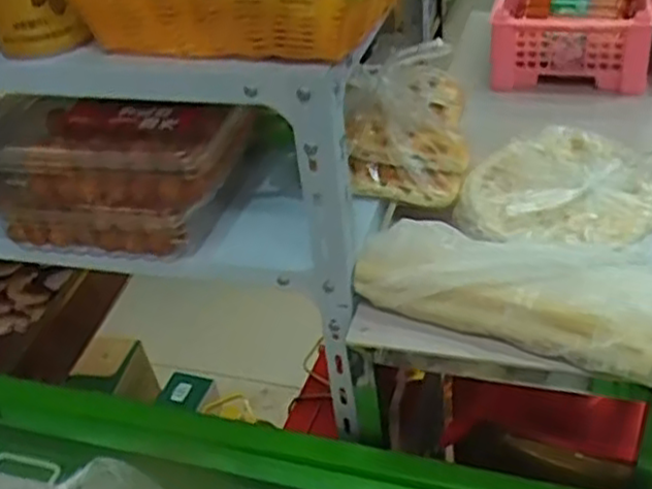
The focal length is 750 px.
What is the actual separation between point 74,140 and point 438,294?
37.7 cm

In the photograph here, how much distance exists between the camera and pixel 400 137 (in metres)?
0.765

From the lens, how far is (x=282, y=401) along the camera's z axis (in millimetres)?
1764

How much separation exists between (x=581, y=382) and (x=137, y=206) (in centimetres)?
43.4

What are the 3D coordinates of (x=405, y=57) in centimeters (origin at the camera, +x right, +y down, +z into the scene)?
(8.9, -20.7, 82.9)

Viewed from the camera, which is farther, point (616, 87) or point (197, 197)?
point (616, 87)

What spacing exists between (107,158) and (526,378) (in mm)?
425

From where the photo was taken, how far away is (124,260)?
0.765 metres

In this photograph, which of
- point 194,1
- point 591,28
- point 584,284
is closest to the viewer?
point 194,1

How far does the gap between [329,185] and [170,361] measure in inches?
56.52

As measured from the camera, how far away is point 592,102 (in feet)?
3.137

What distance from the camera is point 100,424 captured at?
827mm

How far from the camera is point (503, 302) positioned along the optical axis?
2.108 ft

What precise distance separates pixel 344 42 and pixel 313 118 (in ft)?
0.206

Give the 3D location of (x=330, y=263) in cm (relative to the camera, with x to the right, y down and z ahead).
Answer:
(0.4, 1.8, 69.3)

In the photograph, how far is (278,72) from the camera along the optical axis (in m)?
0.576

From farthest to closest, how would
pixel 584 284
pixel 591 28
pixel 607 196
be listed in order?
pixel 591 28, pixel 607 196, pixel 584 284

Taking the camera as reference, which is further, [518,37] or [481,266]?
[518,37]

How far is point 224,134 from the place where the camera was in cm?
70.7

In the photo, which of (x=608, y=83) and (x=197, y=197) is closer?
(x=197, y=197)

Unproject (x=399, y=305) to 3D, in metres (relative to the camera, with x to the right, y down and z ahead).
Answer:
(0.069, 0.057, 0.695)

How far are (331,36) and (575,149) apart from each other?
1.077 ft

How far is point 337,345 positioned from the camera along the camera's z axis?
75.6 centimetres
